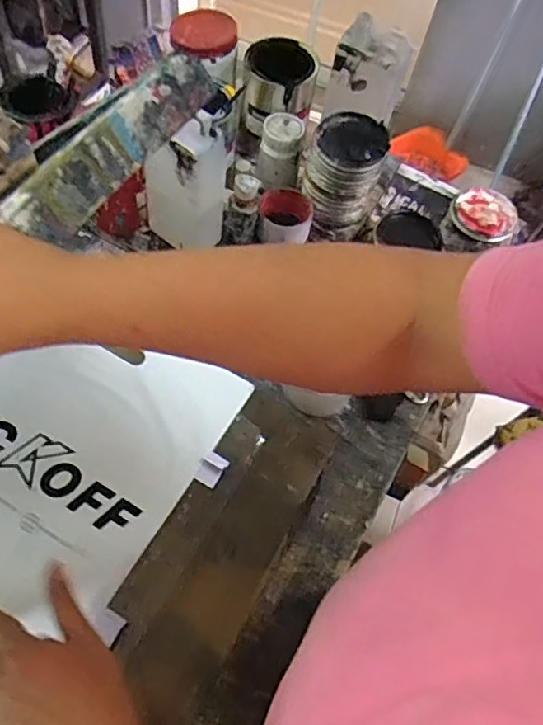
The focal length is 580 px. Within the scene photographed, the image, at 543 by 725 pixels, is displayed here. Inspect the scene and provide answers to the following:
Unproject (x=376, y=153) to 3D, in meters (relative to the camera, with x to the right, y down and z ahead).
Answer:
(0.143, -0.286, 0.807)

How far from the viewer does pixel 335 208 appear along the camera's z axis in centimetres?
85.3

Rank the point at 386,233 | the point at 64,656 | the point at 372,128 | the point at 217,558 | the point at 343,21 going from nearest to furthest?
the point at 64,656 → the point at 217,558 → the point at 372,128 → the point at 386,233 → the point at 343,21

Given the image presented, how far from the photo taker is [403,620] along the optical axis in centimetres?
30.6

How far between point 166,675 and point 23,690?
212 millimetres

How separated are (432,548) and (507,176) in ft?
7.35

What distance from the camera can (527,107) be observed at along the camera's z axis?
206.6 centimetres

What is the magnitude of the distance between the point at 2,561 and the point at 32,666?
221 millimetres

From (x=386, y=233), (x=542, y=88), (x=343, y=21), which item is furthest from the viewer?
(x=343, y=21)

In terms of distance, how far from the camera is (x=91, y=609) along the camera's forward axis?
604 mm

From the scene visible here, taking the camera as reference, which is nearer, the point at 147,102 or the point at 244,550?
the point at 147,102

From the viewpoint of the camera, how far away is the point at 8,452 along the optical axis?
0.69 meters

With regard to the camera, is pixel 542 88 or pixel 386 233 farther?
pixel 542 88

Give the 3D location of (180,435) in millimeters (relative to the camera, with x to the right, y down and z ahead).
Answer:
(-115, 92, 716)

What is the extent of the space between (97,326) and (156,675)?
458 mm

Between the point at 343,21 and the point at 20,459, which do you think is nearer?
the point at 20,459

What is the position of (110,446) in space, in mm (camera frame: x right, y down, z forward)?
(-201, 105, 701)

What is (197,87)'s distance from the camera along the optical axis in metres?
0.41

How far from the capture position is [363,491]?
0.72 meters

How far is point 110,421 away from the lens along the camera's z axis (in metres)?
0.71

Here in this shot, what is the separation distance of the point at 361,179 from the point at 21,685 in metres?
0.71

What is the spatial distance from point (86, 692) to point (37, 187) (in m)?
0.37

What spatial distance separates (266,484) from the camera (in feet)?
2.33
